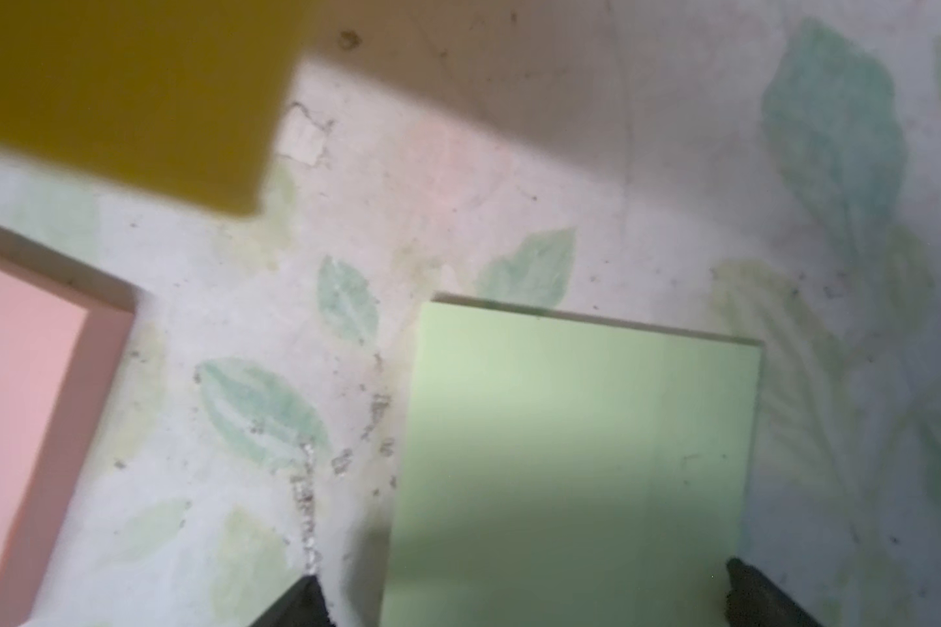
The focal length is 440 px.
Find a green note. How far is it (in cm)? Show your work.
Position in the image: (577, 461)
Edges: (399, 484), (739, 529)
Apparent size = √((739 - 399)² + (529 - 484)²) = 343 px
Real size ≈ 8.0 cm
Depth = focal length · real size / apparent size = 440 · 8.0 / 343 = 10.3 cm
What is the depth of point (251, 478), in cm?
10.7
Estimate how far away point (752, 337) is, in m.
0.102
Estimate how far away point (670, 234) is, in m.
0.103
